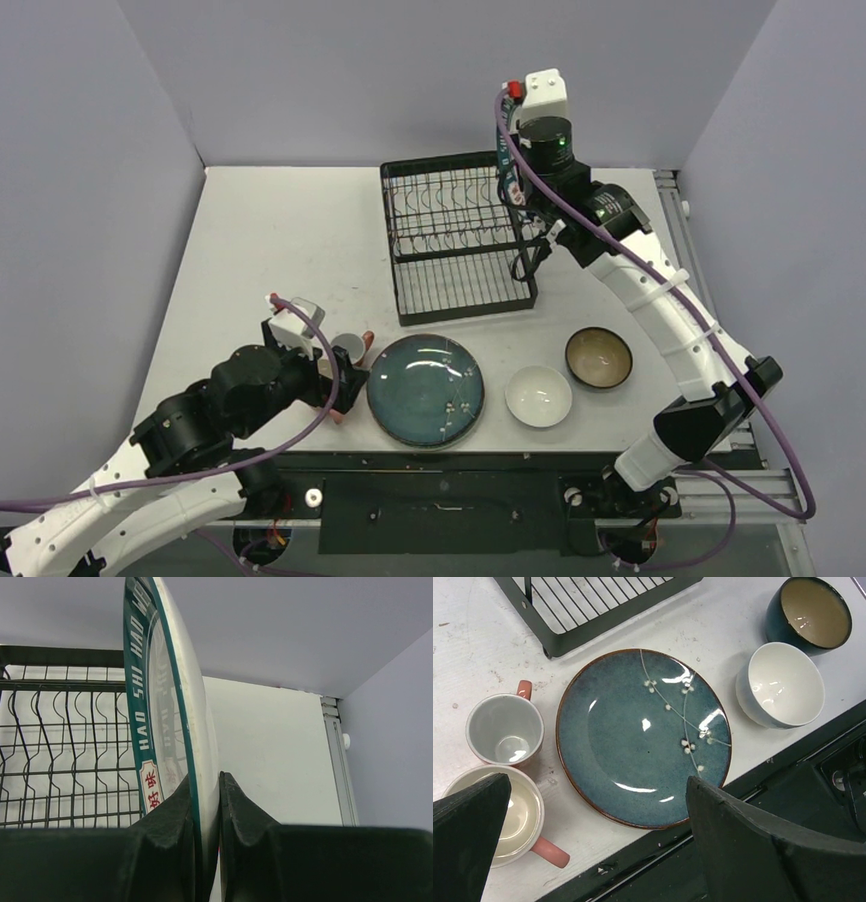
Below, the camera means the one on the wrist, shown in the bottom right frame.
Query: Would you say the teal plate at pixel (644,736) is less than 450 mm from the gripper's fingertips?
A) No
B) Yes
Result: B)
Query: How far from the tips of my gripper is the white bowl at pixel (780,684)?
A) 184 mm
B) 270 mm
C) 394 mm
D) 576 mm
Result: C)
